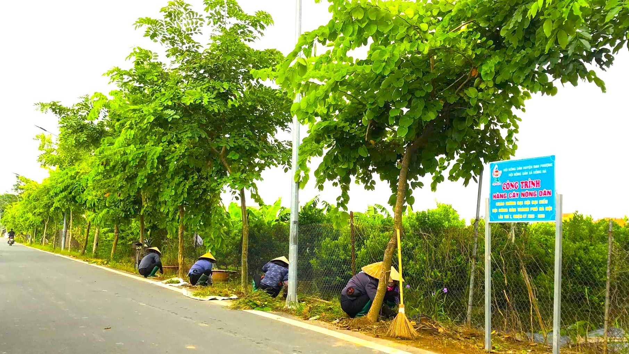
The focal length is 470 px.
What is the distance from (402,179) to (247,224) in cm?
536

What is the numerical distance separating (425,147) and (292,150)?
10.1ft

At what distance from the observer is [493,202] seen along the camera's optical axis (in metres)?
6.38

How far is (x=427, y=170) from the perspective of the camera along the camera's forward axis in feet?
26.0

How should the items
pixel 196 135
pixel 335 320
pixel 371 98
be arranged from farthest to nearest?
pixel 196 135, pixel 335 320, pixel 371 98

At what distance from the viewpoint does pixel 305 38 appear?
6188 millimetres

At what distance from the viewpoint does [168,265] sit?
17859 mm

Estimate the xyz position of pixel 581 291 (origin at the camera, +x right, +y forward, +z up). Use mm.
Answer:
(3745, 6594, -1600)

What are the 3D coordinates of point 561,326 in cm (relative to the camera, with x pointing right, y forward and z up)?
(349, 664, -211)

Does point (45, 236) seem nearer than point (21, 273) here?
No

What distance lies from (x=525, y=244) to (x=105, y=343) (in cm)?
631

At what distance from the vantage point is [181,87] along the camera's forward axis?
11.1 metres

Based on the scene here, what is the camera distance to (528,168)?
235 inches

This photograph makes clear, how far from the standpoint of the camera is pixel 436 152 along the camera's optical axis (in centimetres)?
790

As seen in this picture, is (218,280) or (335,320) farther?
(218,280)

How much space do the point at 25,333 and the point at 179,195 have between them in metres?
5.59

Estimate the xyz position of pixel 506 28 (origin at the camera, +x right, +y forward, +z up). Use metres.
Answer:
(2.26, 5.53, 1.75)

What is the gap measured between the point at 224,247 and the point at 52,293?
4.43 metres

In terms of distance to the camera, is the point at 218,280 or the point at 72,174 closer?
the point at 218,280

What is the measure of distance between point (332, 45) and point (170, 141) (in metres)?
6.59

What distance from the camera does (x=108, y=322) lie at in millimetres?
7934

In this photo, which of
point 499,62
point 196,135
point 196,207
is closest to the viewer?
point 499,62

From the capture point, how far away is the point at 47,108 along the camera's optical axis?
19.6 meters
